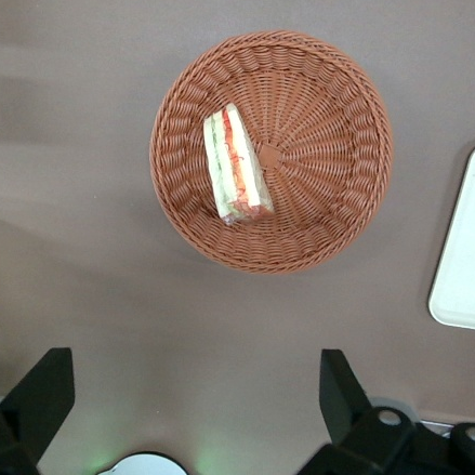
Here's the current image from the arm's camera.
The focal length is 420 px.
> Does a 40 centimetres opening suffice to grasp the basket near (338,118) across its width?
yes
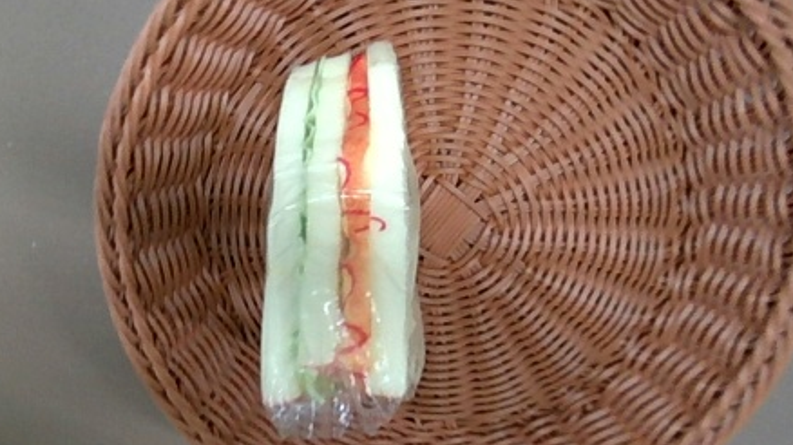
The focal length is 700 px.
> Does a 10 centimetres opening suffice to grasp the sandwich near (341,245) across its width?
yes
